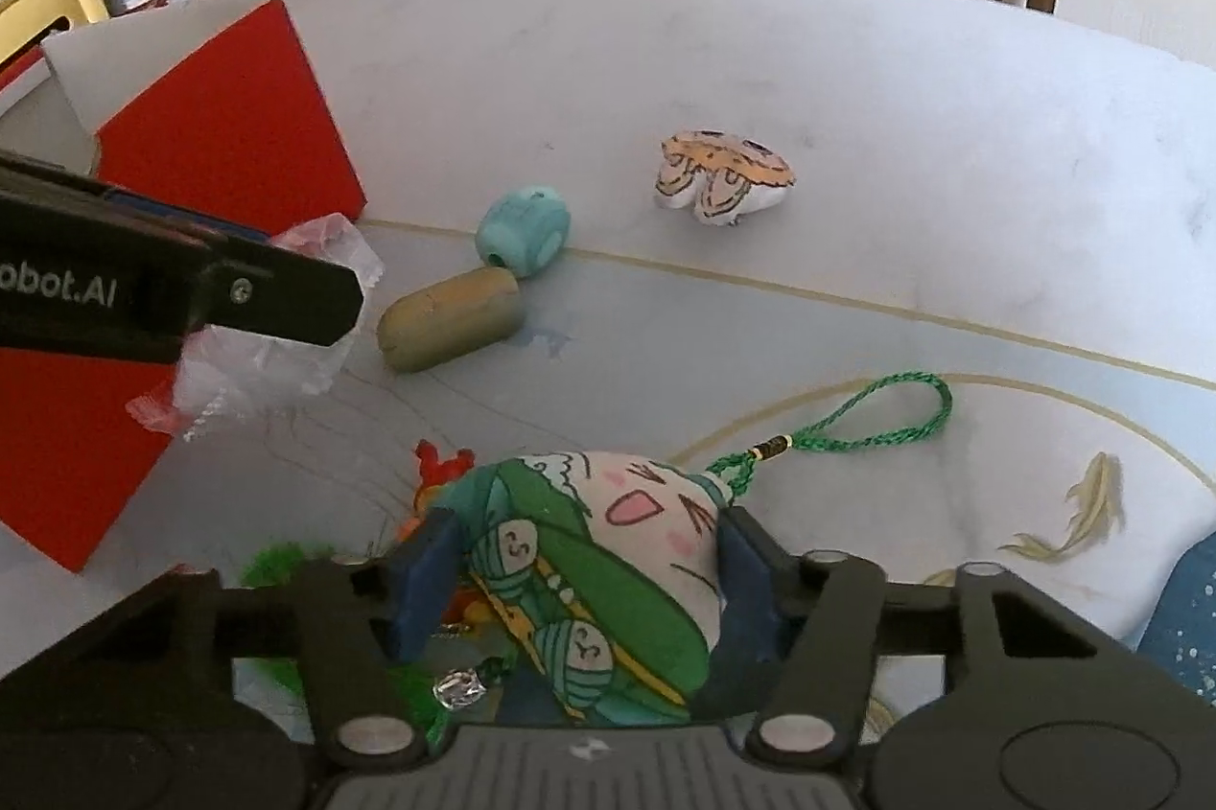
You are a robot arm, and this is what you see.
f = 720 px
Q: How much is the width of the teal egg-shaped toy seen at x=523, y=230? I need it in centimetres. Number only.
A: 3
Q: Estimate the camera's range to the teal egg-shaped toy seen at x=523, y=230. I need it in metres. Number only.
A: 0.25
